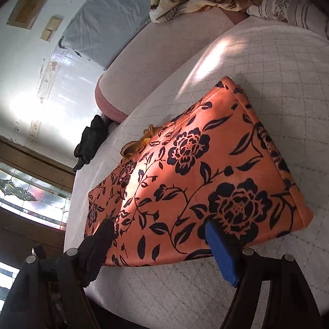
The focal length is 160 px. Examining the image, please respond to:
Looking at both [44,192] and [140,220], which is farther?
[44,192]

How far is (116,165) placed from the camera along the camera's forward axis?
472 mm

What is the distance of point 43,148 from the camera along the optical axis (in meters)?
1.120

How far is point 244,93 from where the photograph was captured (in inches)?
7.25

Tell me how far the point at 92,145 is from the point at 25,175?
0.860 metres

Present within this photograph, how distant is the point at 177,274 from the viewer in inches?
6.18

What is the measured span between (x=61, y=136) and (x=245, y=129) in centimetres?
136.1

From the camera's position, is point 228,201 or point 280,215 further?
point 228,201

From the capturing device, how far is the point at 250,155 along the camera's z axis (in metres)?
0.137

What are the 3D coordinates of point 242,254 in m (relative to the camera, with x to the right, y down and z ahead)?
(0.043, 0.048, 0.067)

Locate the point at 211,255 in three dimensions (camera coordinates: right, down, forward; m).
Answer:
(0.047, 0.087, 0.127)

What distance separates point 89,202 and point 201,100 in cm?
41.8

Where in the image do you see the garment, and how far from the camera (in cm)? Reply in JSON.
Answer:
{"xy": [201, 177], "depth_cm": 17.9}

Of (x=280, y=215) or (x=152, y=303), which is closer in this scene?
(x=280, y=215)

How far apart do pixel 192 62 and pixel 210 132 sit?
0.361 m

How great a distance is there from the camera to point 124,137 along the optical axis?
52.2cm

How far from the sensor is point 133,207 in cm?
25.2

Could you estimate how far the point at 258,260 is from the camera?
6.0 cm
